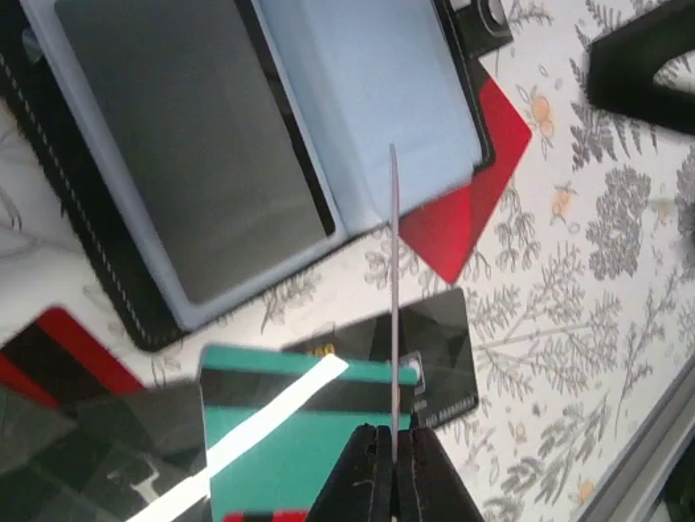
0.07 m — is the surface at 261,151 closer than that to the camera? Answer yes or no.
no
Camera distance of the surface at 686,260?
About 34.1 cm.
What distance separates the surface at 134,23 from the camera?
Roughly 15.3 cm from the viewpoint.
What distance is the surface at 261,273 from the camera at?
About 17.6 cm.
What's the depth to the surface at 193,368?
Roughly 17.5 cm.
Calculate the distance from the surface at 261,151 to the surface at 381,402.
Around 10.1 cm.
